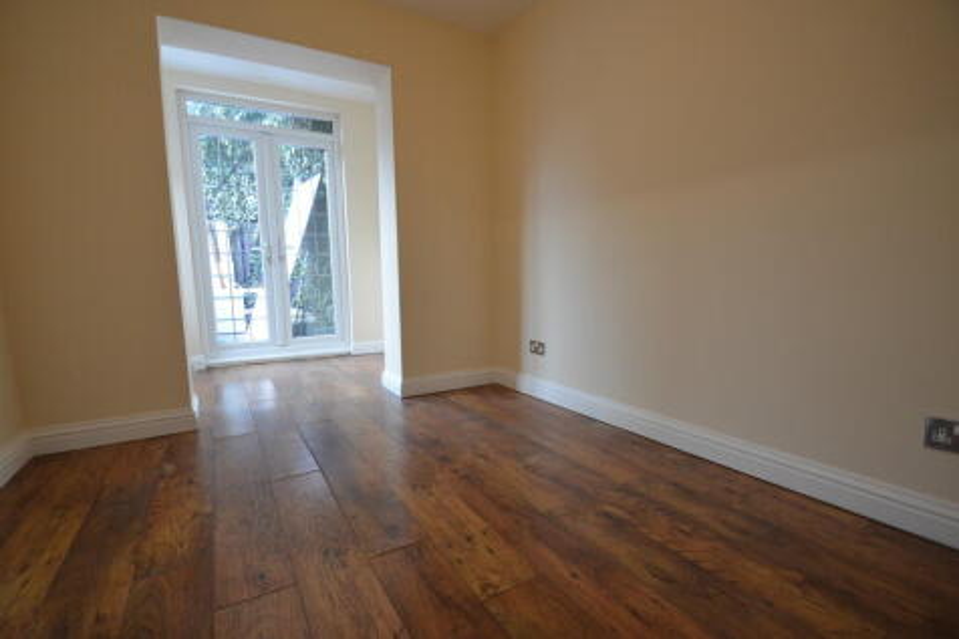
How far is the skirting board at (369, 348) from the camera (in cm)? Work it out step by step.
Edge pixels: (349, 348), (384, 346)
Physical size ≈ 37.3 cm
Size in pixels = √((384 - 349)² + (348 - 346)²) = 35 px
Focal length ≈ 400 px
Distance from the camera = focal length × physical size / size in pixels = 400 × 37.3 / 35 = 426.3 cm
